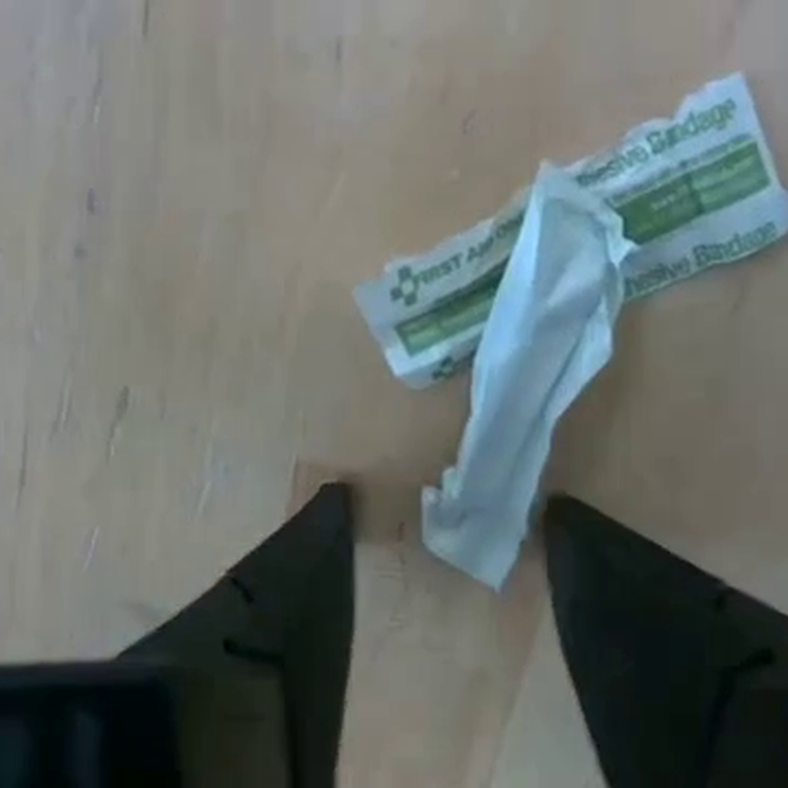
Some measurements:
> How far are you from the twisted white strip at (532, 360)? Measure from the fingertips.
1.1 in
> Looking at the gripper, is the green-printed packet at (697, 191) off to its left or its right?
right
